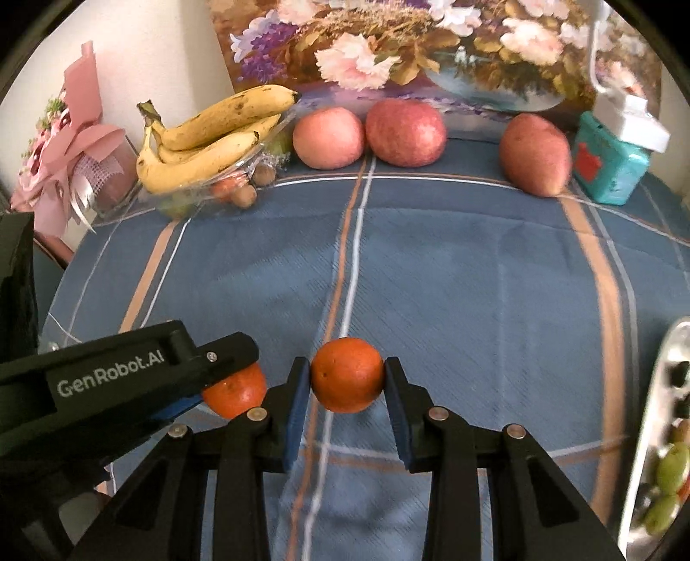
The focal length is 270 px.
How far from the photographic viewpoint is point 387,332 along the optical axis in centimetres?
15.9

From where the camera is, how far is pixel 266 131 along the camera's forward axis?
217 mm

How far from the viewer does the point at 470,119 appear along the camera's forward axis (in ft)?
0.724

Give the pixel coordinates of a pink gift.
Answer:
(64, 150)

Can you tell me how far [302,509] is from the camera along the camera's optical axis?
0.116m

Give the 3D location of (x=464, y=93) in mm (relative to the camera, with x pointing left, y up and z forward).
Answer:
(-129, 216, 198)

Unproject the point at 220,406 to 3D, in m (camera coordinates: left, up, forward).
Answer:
(0.066, -0.059, 0.122)

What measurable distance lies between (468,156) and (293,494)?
1.058ft

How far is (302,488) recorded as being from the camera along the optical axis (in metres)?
0.123

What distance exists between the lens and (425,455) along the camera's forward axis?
62 millimetres

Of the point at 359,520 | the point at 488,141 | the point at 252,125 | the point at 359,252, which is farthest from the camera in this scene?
the point at 488,141

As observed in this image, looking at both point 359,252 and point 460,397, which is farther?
point 359,252

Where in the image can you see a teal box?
(608, 163)

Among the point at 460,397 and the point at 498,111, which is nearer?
the point at 460,397

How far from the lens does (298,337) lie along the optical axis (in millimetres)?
169

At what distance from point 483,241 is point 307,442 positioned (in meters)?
0.178

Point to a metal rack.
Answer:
[660, 431]

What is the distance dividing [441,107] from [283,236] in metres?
0.221

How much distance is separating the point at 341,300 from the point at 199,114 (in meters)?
0.242

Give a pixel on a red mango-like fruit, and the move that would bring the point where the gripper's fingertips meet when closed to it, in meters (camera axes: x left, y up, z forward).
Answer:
(534, 155), offset (-0.157, 0.154, 0.024)

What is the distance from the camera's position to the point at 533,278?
0.150 meters
